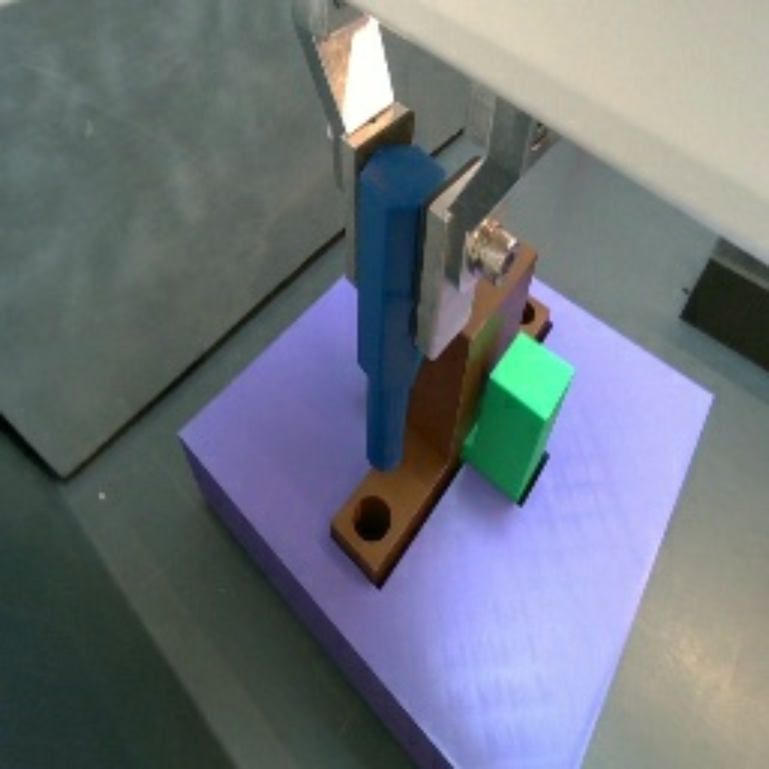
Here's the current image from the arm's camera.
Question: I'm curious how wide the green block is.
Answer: 0.032 m

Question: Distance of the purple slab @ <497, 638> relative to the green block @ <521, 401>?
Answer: 0.083 m

